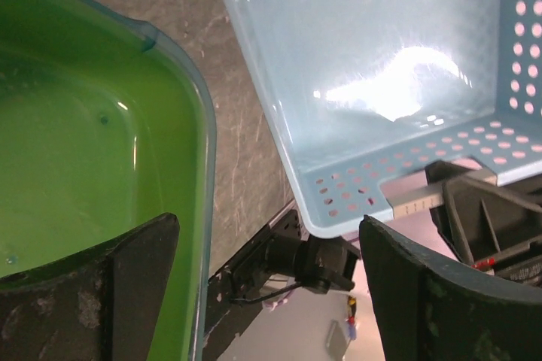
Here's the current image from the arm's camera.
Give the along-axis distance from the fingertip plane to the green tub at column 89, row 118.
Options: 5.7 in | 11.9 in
5.7 in
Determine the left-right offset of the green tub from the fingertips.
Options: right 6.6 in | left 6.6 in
left 6.6 in
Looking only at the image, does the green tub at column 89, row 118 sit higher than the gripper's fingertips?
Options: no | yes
yes
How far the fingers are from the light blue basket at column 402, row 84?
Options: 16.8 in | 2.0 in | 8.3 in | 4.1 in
8.3 in
